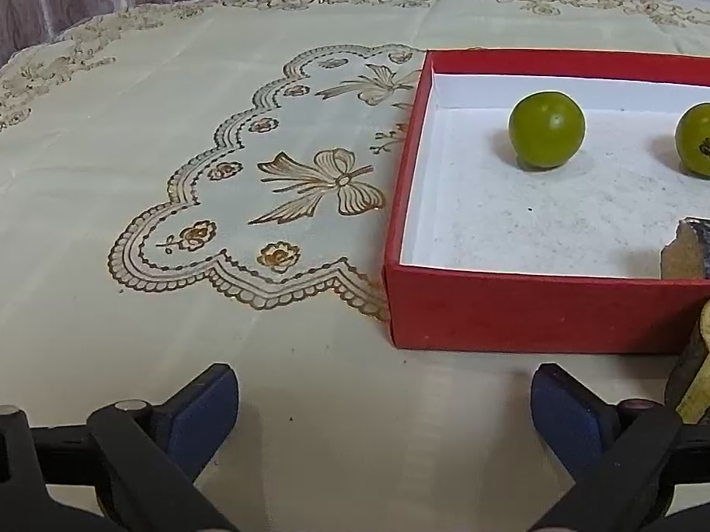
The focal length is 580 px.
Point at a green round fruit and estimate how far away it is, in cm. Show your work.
Location: (544, 125)
Endpoints: (536, 94), (559, 165)
Size in the image = sqrt((559 - 536)^2 + (165 - 94)^2) = 75 px
Real size ≈ 3.3 cm
Depth = focal length * real size / size in the image = 580 * 3.3 / 75 = 25.5 cm
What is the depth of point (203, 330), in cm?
19.4
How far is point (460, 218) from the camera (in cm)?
23.3
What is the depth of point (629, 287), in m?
0.148
